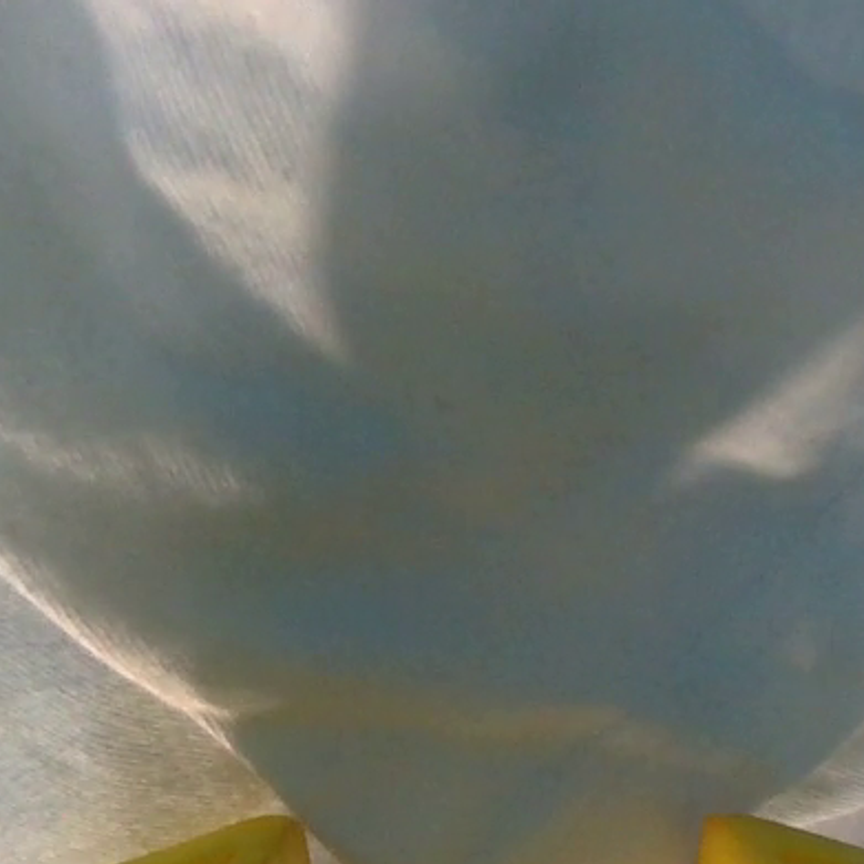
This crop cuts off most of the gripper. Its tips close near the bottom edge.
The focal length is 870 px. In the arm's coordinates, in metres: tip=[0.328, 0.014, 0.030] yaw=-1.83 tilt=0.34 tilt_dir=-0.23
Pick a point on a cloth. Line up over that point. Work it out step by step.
Cloth: pixel (509, 661)
Spot straight below the gripper: (502, 853)
Gap right in the picture ≈ 0.000 m
Gap up in the picture ≈ 0.022 m
Picture right, in the arm's axes = (cos(yaw), sin(yaw)) = (cos(-1.83), sin(-1.83)) = (-0.256, -0.967)
Picture up, in the arm's axes = (-sin(yaw), cos(yaw)) = (0.967, -0.256)
Move = gap right * picture right + gap up * picture up = 0.000 * (-0.256, -0.967) + 0.022 * (0.967, -0.256) = (0.021, -0.006) m
Target = tip + move = (0.328, 0.014) + (0.021, -0.006) = (0.349, 0.008) m
Length of the move = sqrt(0.021^2 + (-0.006)^2) = 0.022 m
Lined up to begin with (within 0.02 m)? 0.022 >= 0.02, so no
